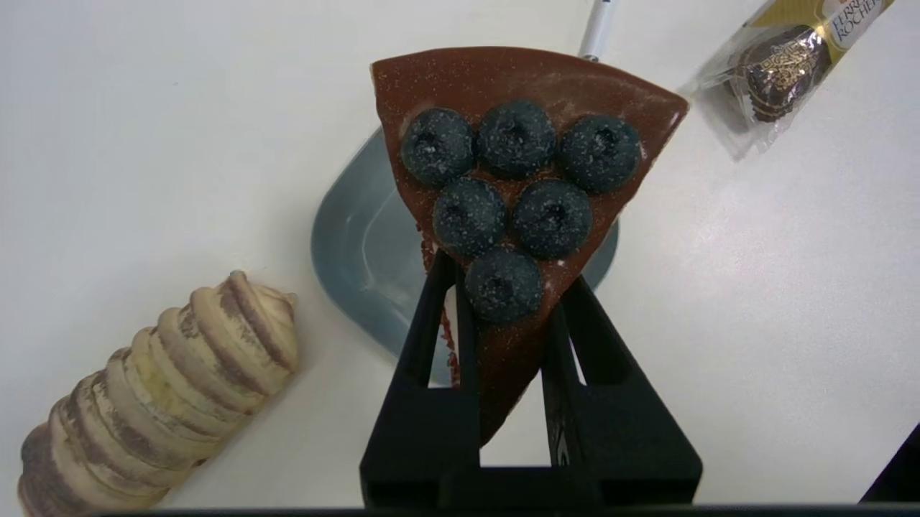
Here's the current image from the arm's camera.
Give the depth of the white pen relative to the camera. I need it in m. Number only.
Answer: 0.254
